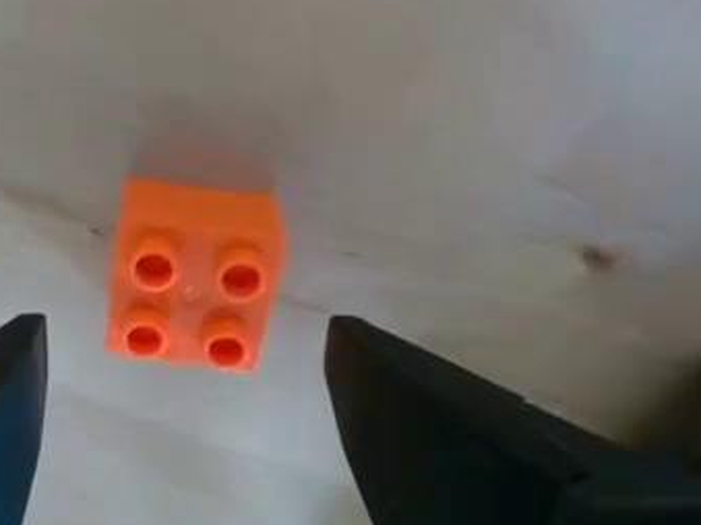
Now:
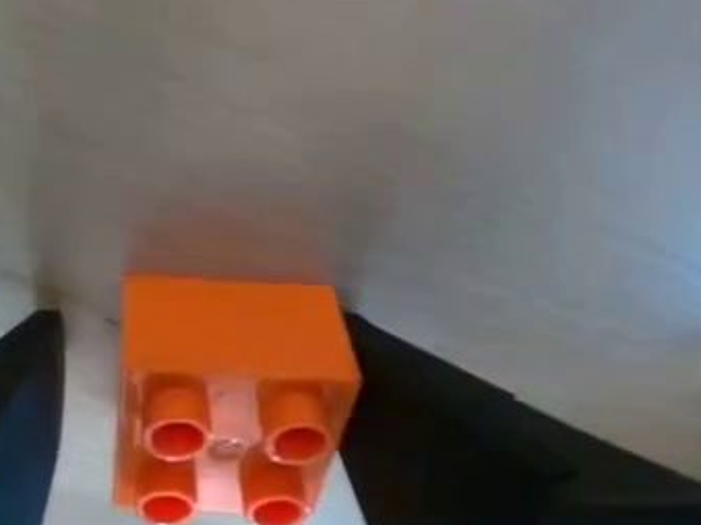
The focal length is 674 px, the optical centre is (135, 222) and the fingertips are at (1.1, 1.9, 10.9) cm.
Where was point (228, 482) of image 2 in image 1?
[192, 332]
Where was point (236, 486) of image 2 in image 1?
[197, 336]
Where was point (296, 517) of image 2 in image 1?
[242, 356]
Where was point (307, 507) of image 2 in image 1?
[250, 349]
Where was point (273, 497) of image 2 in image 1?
[224, 334]
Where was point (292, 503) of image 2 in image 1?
[238, 342]
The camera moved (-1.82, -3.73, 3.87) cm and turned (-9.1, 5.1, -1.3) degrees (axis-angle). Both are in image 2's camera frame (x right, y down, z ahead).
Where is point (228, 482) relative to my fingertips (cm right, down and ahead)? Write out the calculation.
Match in image 1: (192, 332)
Lens distortion: small
With the camera's turn undone = (192, 332) rotated by (9.1, -5.1, 1.3) degrees = (130, 224)
Parallax in y = 224 - 482 = -258 px
Pixels from centre = 224 - 222 = 2 px
Depth = (focal length × move down - pixels from centre × move ahead) / parallax = (674 × (-3.73) - 2 × 3.87) / (-258) = (-2514.02 - 7.74) / (-258) = -2521.76 / (-258) = 9.8 cm
Right of the camera = (x - centre x) × depth / focal length = (228 - 135) × 9.8 / 674 = 1.4 cm
Down from the camera = (y - centre y) × depth / focal length = (482 - 222) × 9.8 / 674 = 3.8 cm
From the fingertips = (right, down, depth) - fingertips = (1.4, 3.8, 9.8) - (1.1, 1.9, 10.9) = (0.3, 1.9, -1.1) cm
Between the fingers? maybe
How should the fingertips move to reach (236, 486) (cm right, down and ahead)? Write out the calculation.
Match in image 1: (197, 336)
Lens distortion: small
With the camera's turn undone = (197, 336) rotated by (9.1, -5.1, 1.3) degrees = (135, 228)
Parallax in y = 228 - 486 = -258 px
Pixels from centre = 228 - 222 = 6 px
Depth = (focal length × move down - pixels from centre × move ahead) / parallax = (674 × (-3.73) - 6 × 3.87) / (-258) = (-2514.02 - 23.22) / (-258) = -2537.24 / (-258) = 9.8 cm
Right of the camera = (x - centre x) × depth / focal length = (236 - 135) × 9.8 / 674 = 1.5 cm
Down from the camera = (y - centre y) × depth / focal length = (486 - 222) × 9.8 / 674 = 3.8 cm
From the fingertips = (right, down, depth) - fingertips = (1.5, 3.8, 9.8) - (1.1, 1.9, 10.9) = (0.4, 1.9, -1.1) cm
Between the fingers? maybe
